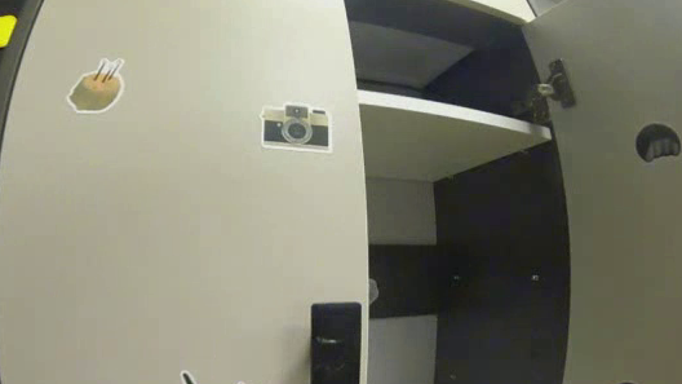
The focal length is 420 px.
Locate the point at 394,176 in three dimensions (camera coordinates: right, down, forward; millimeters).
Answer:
(80, -28, 614)

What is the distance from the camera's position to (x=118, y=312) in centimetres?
21.2

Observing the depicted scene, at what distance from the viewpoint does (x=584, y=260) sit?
0.350 m

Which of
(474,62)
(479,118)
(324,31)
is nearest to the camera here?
(324,31)

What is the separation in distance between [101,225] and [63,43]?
0.172m

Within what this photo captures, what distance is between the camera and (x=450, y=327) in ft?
1.890

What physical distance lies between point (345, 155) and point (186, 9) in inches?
7.20

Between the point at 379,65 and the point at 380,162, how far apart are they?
0.560 feet

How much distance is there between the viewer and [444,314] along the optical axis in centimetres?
59.3

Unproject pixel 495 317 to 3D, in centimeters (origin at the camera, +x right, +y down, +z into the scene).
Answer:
(20.5, 16.9, 48.4)

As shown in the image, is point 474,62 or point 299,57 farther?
point 474,62

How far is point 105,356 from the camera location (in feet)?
0.660

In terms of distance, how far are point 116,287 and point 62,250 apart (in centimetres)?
4.5

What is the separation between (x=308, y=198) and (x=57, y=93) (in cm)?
19.7

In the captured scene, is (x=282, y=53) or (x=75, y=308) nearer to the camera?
(x=75, y=308)

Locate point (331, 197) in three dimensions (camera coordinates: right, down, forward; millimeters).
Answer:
(-6, 4, 275)

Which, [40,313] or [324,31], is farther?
[324,31]

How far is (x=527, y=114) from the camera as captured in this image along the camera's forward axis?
17.22 inches

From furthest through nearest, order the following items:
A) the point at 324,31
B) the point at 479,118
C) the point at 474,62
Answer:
the point at 474,62, the point at 479,118, the point at 324,31

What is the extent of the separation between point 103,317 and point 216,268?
7.9 centimetres

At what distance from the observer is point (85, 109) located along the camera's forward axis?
0.785ft

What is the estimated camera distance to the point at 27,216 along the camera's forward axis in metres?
0.208

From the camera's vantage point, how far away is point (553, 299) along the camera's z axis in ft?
1.287
